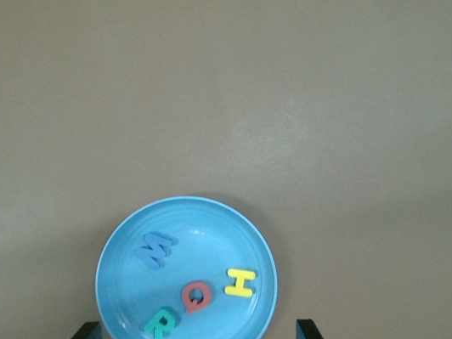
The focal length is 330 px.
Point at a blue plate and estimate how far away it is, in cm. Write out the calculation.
Position in the image: (181, 241)
Opposite edges: (96, 285), (276, 285)
Size in pixels = 276 - 96 = 180 px
True size ≈ 19.7 cm
Distance = focal length * true size / size in pixels = 330 * 19.7 / 180 = 36.1 cm
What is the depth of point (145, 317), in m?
0.377
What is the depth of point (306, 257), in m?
0.383
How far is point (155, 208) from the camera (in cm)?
36.1
